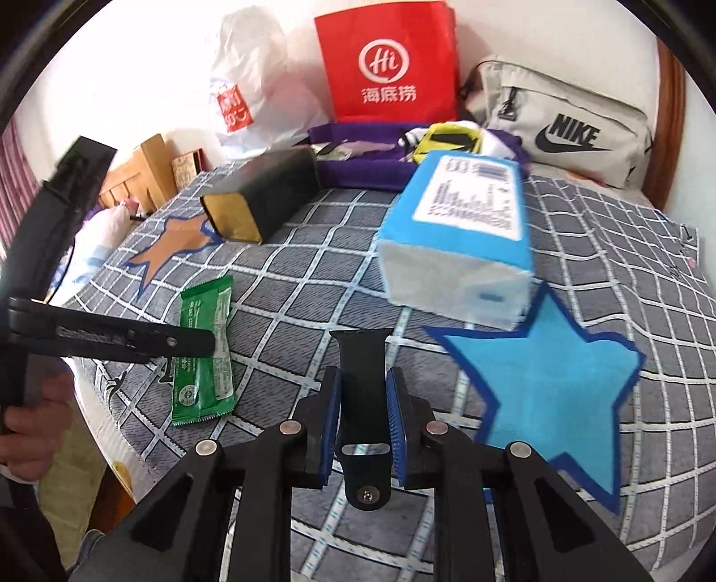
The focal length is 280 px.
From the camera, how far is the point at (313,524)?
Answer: About 10.0 cm.
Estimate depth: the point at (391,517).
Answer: About 10.0 cm.
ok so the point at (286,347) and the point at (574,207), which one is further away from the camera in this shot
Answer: The point at (574,207).
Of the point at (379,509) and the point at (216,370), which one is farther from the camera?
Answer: The point at (216,370).
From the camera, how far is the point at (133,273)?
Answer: About 27.6 cm.
